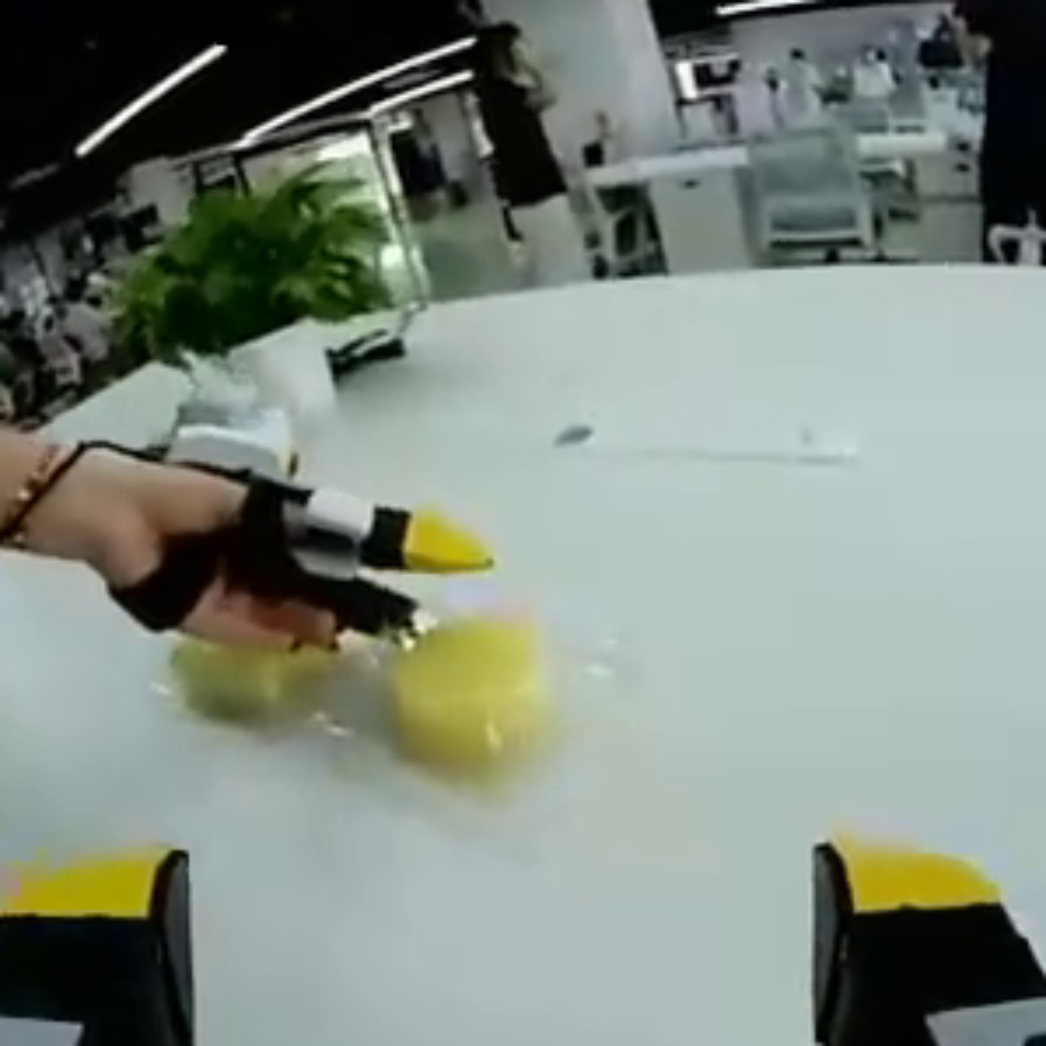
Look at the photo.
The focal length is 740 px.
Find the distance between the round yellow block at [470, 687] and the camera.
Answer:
34.8 centimetres
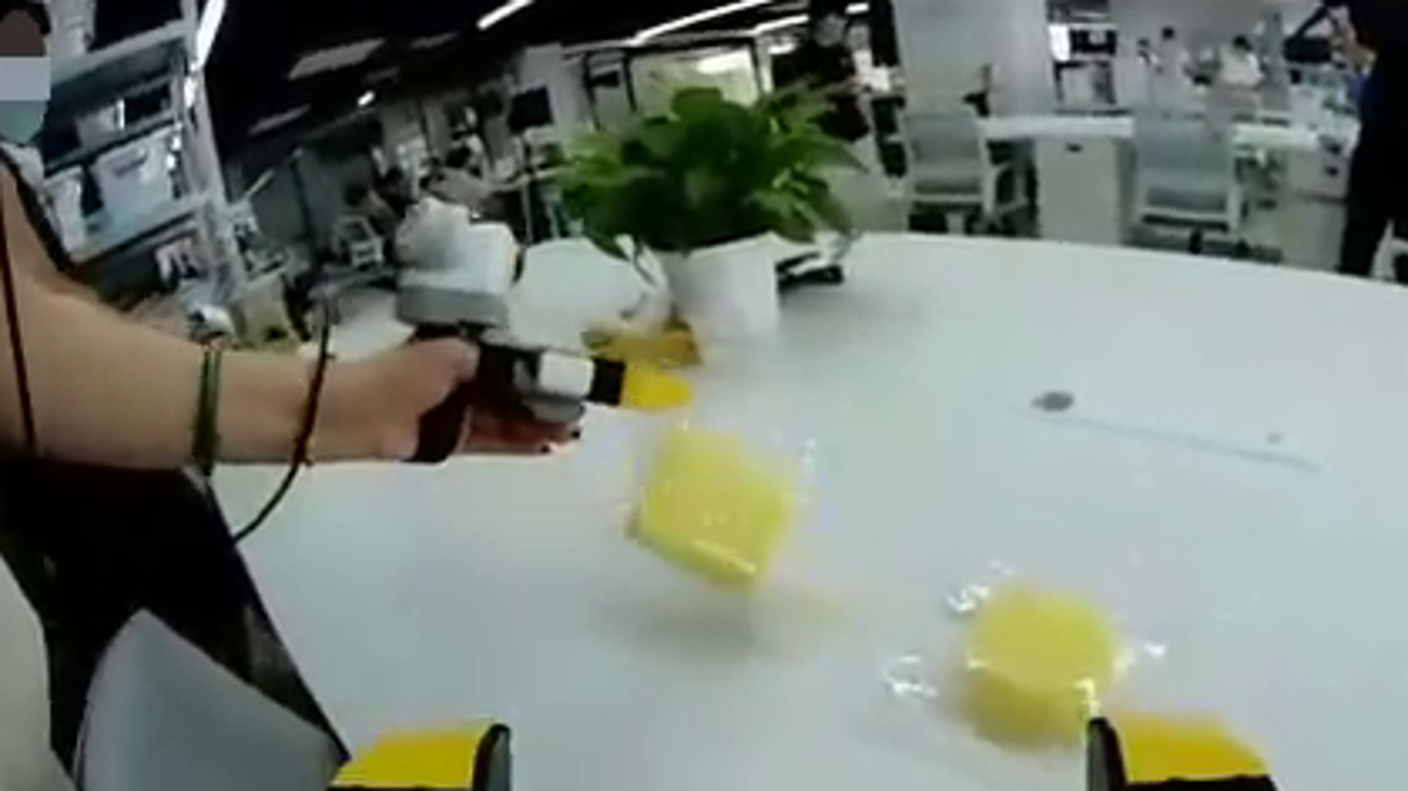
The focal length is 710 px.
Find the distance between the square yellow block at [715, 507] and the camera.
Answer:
40.8 centimetres
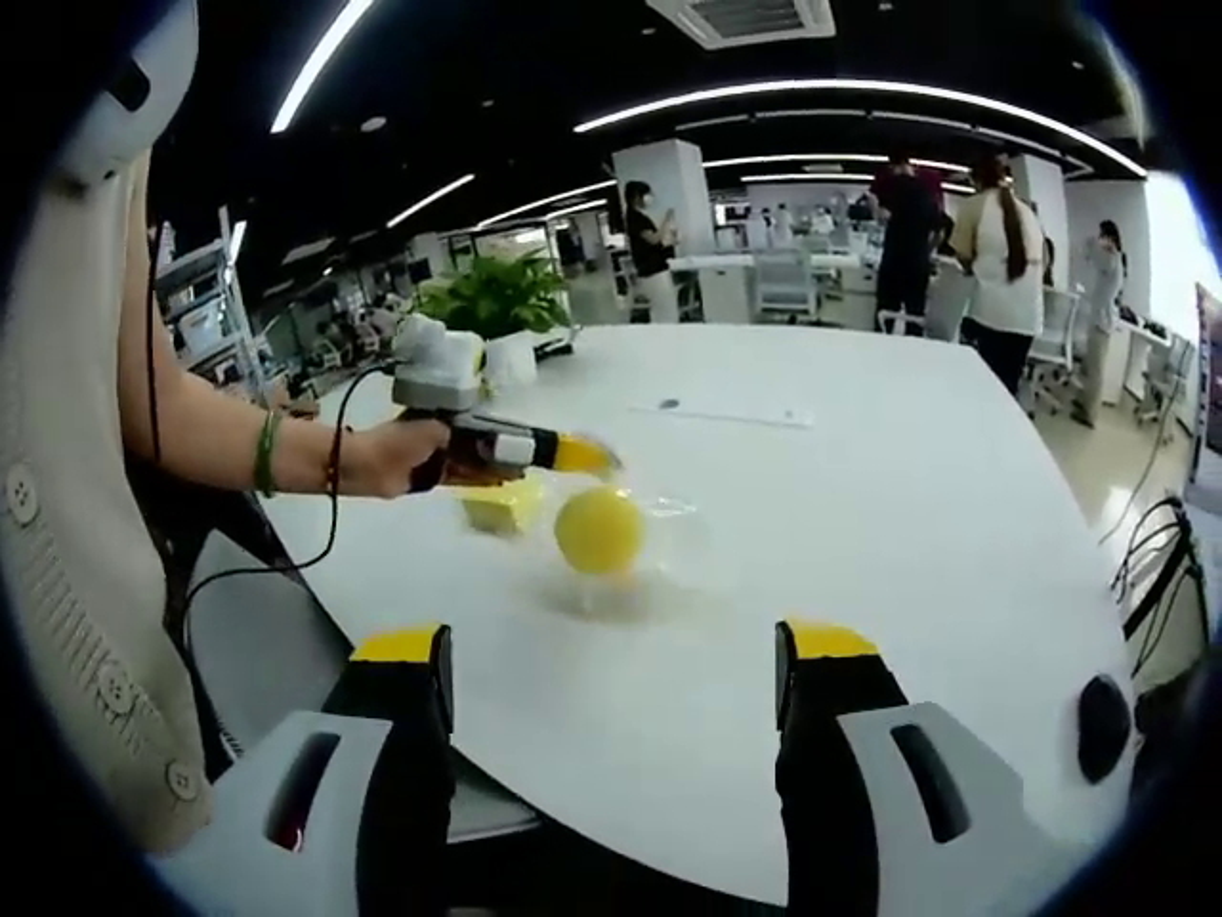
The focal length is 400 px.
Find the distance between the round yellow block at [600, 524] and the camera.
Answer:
33.0 centimetres
